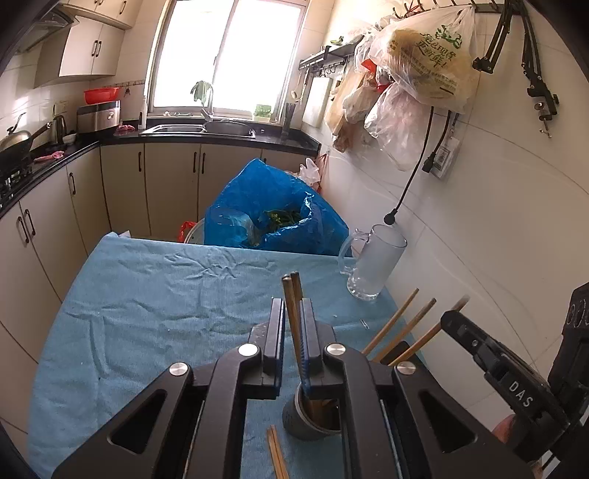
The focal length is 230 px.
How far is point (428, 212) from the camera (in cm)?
52.2
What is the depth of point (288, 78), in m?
1.42
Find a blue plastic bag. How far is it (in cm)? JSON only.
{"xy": [236, 221], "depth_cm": 69.0}
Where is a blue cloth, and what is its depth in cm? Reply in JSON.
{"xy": [144, 306], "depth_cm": 31.9}
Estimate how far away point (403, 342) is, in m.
0.38
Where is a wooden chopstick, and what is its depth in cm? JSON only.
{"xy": [428, 306], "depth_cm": 19.4}
